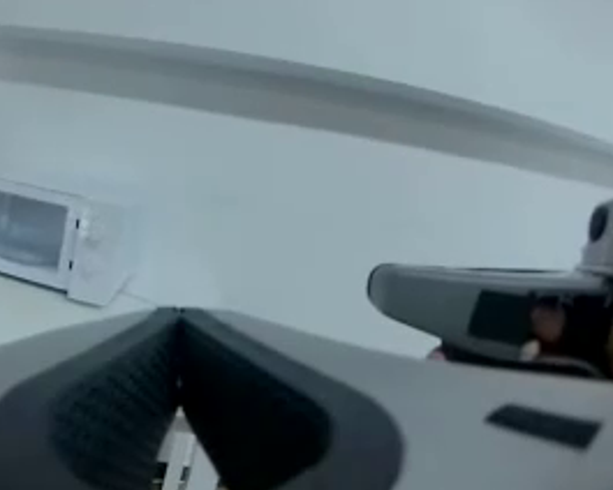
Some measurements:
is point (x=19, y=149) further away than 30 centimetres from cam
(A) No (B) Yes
B

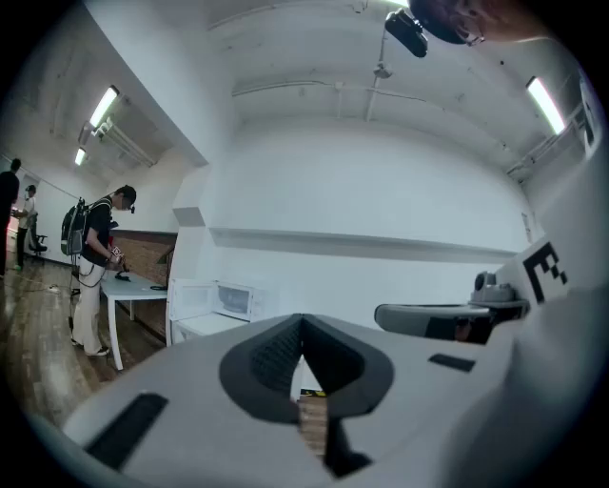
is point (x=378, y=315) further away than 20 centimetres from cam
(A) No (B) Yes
A

